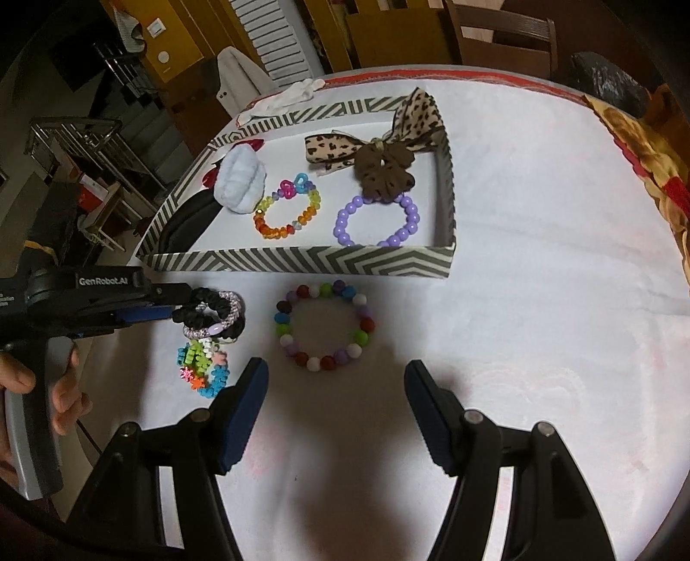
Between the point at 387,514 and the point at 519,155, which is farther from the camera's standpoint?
the point at 519,155

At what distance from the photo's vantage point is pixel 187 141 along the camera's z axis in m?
0.90

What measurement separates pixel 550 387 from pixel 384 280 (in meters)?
0.14

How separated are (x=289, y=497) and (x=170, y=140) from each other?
2.95 m

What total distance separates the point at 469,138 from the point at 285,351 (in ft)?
0.94

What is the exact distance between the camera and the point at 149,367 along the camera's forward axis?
0.21m

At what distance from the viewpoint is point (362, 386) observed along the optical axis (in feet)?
0.51

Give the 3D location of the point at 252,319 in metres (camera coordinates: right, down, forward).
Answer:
(-0.063, 0.019, 0.199)

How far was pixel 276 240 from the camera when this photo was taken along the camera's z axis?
22.9 centimetres

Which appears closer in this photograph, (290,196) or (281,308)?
(281,308)

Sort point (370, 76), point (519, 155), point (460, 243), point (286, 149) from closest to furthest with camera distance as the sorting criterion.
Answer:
point (460, 243)
point (519, 155)
point (286, 149)
point (370, 76)

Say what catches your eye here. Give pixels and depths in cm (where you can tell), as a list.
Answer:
- rainbow bead bracelet [286,212]
- chevron-patterned tray [301,261]: 18.4 cm
- black scrunchie [211,311]: 20.7 cm
- patterned orange-red cloth [647,143]
- leopard bow [375,146]: 22.2 cm
- multicolour bead bracelet [324,325]

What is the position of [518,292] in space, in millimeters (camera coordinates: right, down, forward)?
(126, -2, 148)

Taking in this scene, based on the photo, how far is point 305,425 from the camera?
0.501 ft

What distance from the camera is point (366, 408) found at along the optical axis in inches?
5.82

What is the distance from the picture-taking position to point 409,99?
18.7cm

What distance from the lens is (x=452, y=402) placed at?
0.265 ft

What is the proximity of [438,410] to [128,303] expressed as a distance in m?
0.18
